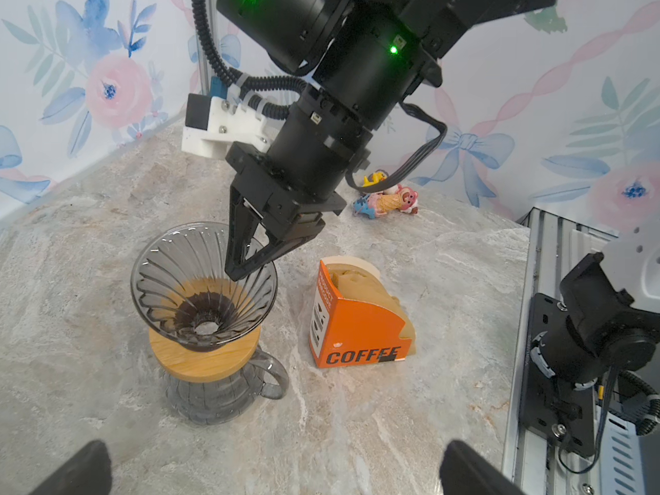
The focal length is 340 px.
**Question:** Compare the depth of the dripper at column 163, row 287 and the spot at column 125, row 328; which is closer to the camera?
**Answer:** the dripper at column 163, row 287

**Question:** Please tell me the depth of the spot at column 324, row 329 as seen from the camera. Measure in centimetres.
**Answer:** The spot at column 324, row 329 sits about 37.1 centimetres away.

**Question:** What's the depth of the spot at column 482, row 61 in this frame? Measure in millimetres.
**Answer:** The spot at column 482, row 61 sits about 595 millimetres away.

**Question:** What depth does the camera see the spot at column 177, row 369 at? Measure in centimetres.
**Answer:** Around 26.8 centimetres.

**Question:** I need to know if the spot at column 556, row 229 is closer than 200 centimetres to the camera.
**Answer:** Yes.

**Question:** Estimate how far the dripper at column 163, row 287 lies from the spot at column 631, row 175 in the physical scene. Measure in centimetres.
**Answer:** roughly 70.1 centimetres

